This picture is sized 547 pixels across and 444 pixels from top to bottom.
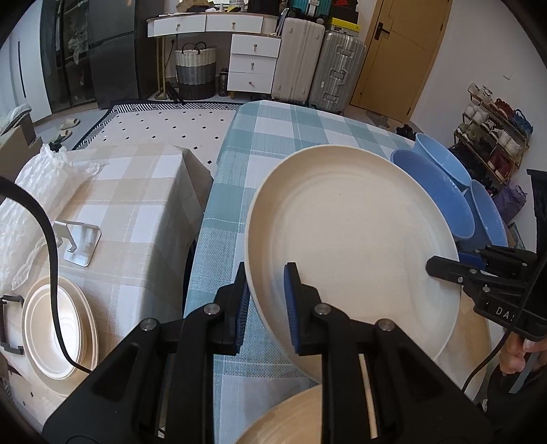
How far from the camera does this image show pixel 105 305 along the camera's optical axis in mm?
254

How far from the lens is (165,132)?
4.482 feet

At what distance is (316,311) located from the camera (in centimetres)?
7.5

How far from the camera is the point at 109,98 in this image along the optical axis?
4.918 feet

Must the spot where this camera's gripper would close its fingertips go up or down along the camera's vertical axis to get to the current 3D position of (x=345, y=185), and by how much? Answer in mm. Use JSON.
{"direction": "up", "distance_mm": 63}

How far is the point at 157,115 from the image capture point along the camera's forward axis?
4.984ft

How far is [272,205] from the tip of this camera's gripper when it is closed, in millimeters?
57

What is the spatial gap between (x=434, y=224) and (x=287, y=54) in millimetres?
1919

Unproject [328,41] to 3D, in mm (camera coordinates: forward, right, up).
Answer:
(1335, 532, 1519)

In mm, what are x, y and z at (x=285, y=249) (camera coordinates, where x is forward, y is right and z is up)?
(163, 14, -28)

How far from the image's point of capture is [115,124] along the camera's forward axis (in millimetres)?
1384

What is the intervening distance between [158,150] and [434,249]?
2.125ft

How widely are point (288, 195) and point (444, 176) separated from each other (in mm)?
367

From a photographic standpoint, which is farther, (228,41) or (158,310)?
(228,41)

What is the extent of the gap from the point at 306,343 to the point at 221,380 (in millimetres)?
168

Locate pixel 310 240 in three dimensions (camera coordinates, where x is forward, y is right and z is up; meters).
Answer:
(0.172, 0.035, -0.023)

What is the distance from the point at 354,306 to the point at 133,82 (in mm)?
2315

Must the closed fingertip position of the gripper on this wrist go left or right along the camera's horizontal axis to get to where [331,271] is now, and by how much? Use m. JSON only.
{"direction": "right", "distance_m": 0.051}

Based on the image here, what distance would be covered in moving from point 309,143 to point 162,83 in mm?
2240

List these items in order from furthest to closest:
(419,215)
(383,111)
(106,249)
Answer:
1. (383,111)
2. (106,249)
3. (419,215)

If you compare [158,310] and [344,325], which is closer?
[344,325]

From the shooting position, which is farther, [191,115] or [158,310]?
[191,115]

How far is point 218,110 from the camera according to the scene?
1.674 metres

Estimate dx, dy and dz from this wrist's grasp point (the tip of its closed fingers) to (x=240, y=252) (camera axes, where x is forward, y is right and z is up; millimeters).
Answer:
(130, -35, -16)

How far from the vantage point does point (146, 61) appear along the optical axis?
139.1 cm

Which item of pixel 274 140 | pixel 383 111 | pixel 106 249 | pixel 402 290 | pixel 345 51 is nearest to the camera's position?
pixel 402 290

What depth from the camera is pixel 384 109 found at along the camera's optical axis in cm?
240.5
